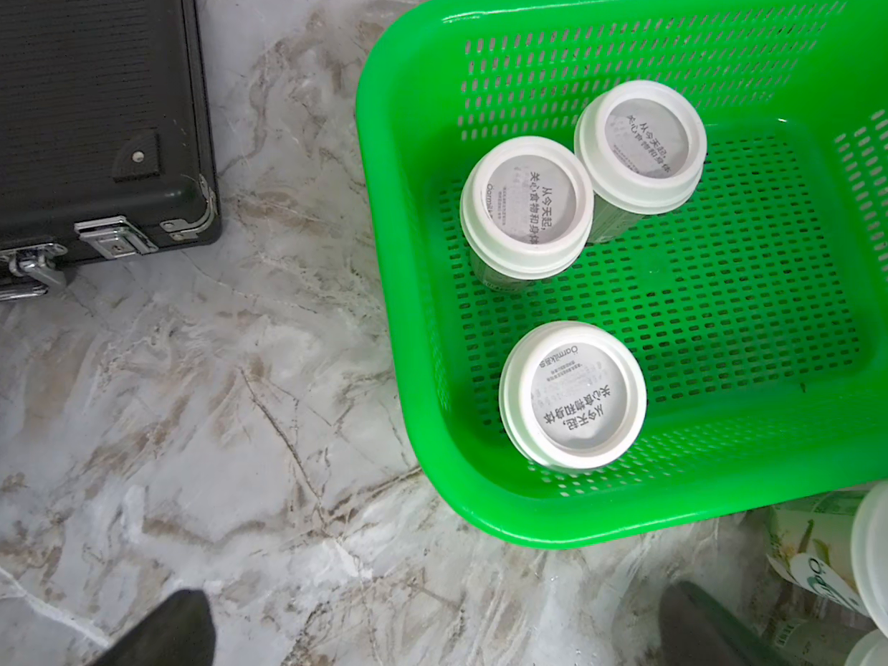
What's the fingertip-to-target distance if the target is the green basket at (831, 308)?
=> 370 millimetres
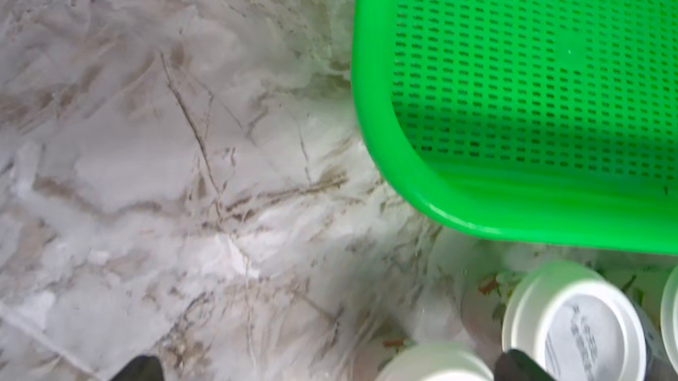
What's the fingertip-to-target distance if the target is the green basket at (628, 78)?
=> 324 millimetres
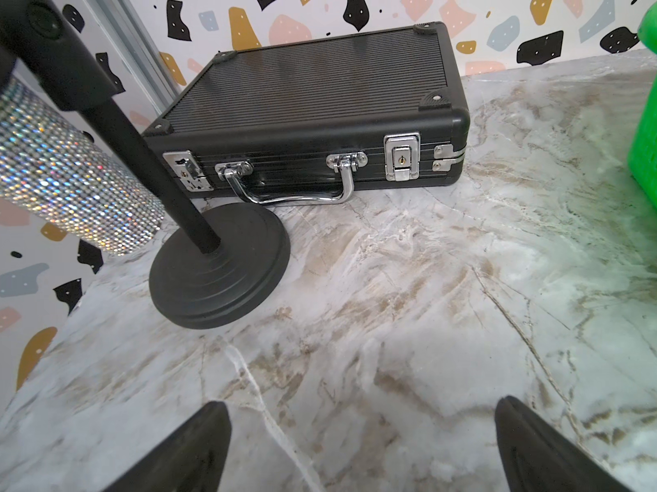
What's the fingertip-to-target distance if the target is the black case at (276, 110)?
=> 239 millimetres
